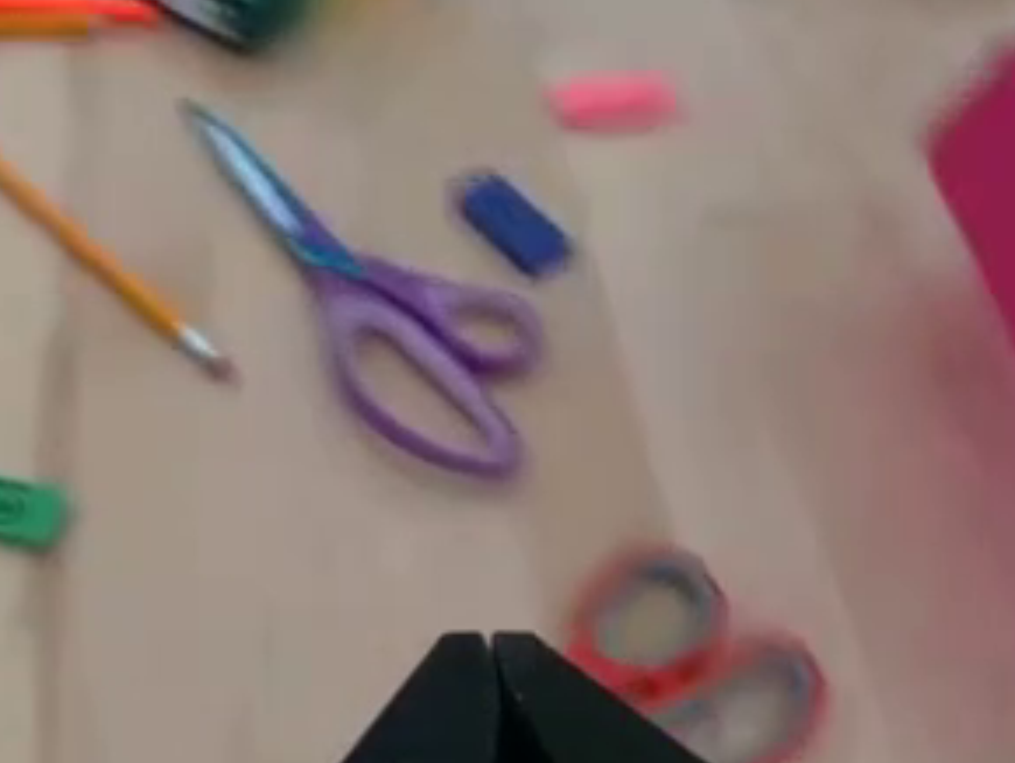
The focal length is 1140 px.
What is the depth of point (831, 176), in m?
0.443
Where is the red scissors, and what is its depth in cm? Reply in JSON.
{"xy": [729, 687], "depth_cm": 31.9}
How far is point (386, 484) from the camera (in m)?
0.358
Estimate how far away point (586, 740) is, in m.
0.081
